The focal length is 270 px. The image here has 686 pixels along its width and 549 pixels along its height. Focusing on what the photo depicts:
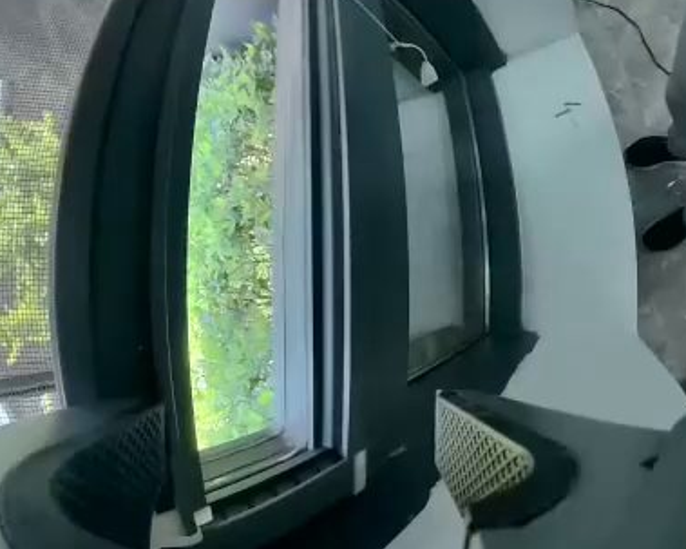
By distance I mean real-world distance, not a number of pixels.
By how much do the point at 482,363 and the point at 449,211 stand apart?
311 mm

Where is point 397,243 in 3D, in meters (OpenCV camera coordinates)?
(0.043, -0.024, 0.214)

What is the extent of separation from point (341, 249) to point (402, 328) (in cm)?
9.8

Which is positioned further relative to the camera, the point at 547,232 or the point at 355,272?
the point at 547,232

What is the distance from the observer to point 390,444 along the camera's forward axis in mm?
201

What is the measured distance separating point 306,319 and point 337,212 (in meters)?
0.065

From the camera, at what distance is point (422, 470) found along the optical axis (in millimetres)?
194

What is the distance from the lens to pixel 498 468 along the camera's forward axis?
0.070 m

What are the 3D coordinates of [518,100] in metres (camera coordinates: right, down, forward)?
(0.487, -0.460, 0.610)

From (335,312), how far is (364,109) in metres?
0.146

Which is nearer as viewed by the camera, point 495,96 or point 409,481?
point 409,481

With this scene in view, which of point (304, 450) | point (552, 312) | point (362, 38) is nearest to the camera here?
point (304, 450)

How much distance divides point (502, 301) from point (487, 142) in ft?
1.331

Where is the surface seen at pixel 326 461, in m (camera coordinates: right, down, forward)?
(-0.007, 0.112, 0.147)

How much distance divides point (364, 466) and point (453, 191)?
580 millimetres

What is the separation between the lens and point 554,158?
57.1cm

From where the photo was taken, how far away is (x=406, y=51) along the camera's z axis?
1.706ft

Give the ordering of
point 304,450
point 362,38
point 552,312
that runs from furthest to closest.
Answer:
1. point 552,312
2. point 362,38
3. point 304,450

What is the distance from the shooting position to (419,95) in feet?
1.789

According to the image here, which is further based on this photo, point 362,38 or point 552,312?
point 552,312

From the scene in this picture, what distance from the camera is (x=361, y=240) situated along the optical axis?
169mm

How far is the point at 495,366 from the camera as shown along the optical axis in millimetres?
413

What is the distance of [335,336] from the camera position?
15.5 centimetres
